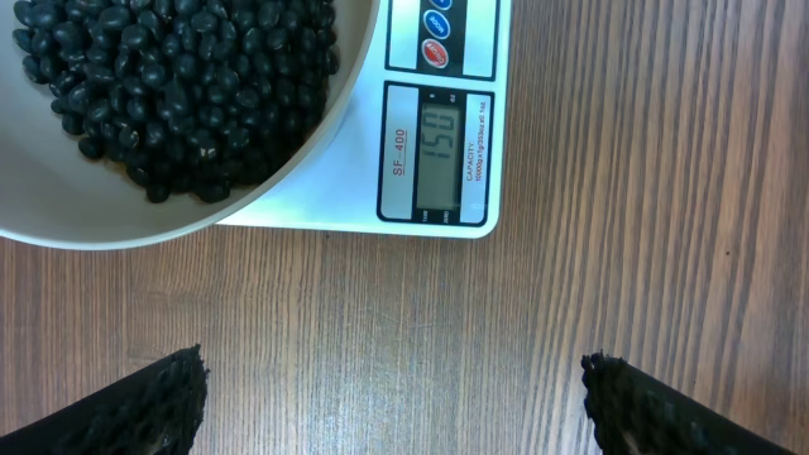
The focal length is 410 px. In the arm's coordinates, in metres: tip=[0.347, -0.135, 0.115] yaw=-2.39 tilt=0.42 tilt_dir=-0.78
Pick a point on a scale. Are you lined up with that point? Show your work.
Scale: pixel (402, 178)
Where the gripper would land: (407, 284)
Gap right in the image ≈ -0.003 m
Gap up in the image ≈ 0.054 m
Image right, in the arm's axes = (cos(yaw), sin(yaw)) = (cos(-2.39), sin(-2.39)) = (-0.731, -0.683)
Image up, in the arm's axes = (-sin(yaw), cos(yaw)) = (0.683, -0.731)
Move = gap right · image right + gap up · image up = -0.003 · (-0.731, -0.683) + 0.054 · (0.683, -0.731) = (0.039, -0.037) m
New position = tip + move = (0.347, -0.135) + (0.039, -0.037) = (0.386, -0.172) m
Distance to move = √(0.039² + (-0.037)²) = 0.054 m
Lined up (within 0.02 m)? 0.054 ≥ 0.02, so no
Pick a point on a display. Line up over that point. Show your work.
Display: pixel (436, 196)
Where the gripper would land: (407, 284)
Gap right in the image ≈ 0.014 m
Gap up in the image ≈ 0.046 m
Image right, in the arm's axes = (cos(yaw), sin(yaw)) = (cos(-2.39), sin(-2.39)) = (-0.731, -0.683)
Image up, in the arm's axes = (-sin(yaw), cos(yaw)) = (0.683, -0.731)
Move = gap right · image right + gap up · image up = 0.014 · (-0.731, -0.683) + 0.046 · (0.683, -0.731) = (0.021, -0.043) m
New position = tip + move = (0.347, -0.135) + (0.021, -0.043) = (0.368, -0.178) m
Distance to move = √(0.021² + (-0.043)²) = 0.048 m
Lined up already (within 0.02 m)? 0.048 ≥ 0.02, so no
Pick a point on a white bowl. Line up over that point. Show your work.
White bowl: pixel (73, 207)
Where the gripper would land: (407, 284)
Gap right in the image ≈ -0.119 m
Gap up in the image ≈ 0.038 m
Image right, in the arm's axes = (cos(yaw), sin(yaw)) = (cos(-2.39), sin(-2.39)) = (-0.731, -0.683)
Image up, in the arm's axes = (-sin(yaw), cos(yaw)) = (0.683, -0.731)
Move = gap right · image right + gap up · image up = -0.119 · (-0.731, -0.683) + 0.038 · (0.683, -0.731) = (0.113, 0.053) m
New position = tip + move = (0.347, -0.135) + (0.113, 0.053) = (0.460, -0.082) m
Distance to move = √(0.113² + 0.053²) = 0.125 m
Lined up already (within 0.02 m)? 0.125 ≥ 0.02, so no
